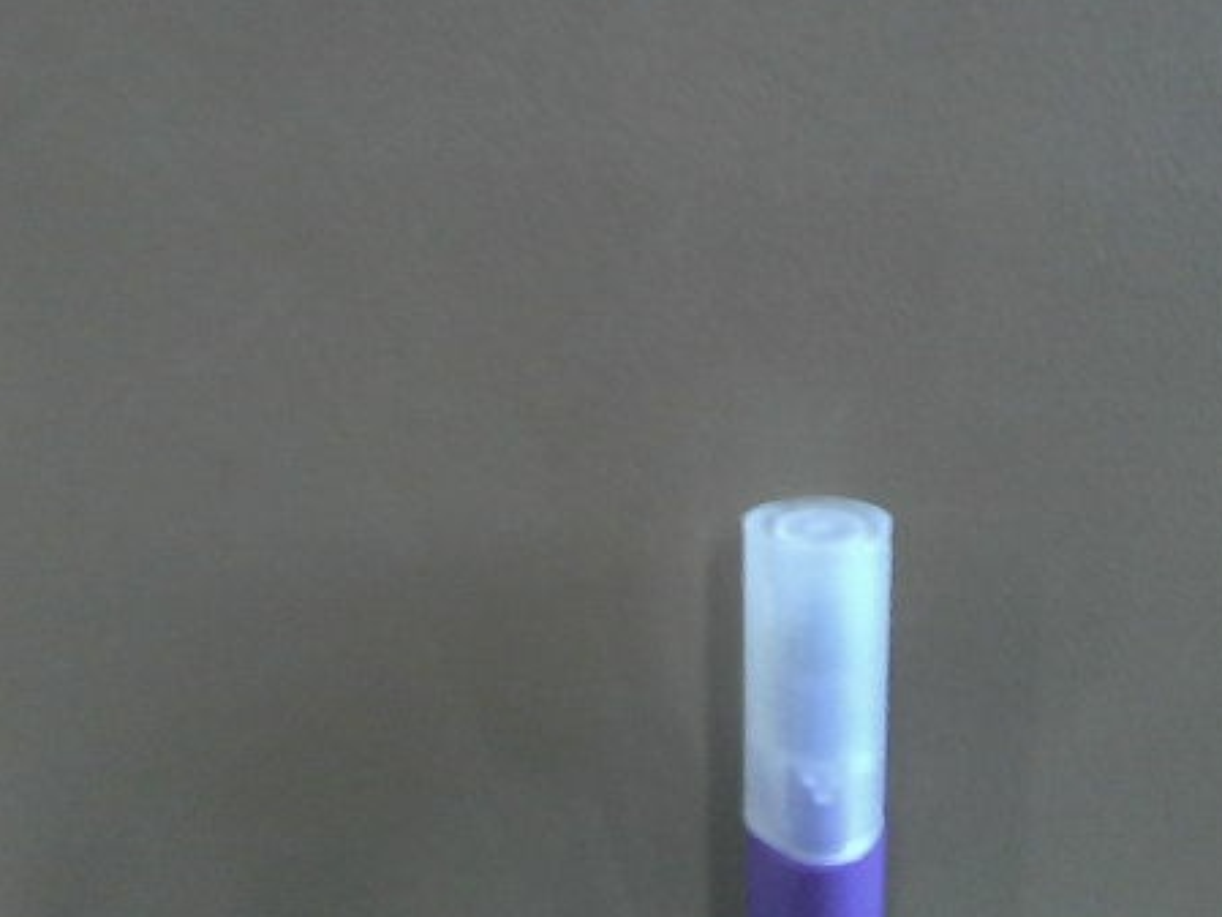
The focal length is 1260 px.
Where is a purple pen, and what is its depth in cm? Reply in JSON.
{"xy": [817, 556], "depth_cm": 13.6}
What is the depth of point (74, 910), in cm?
15.5
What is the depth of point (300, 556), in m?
0.15
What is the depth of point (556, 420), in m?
0.14
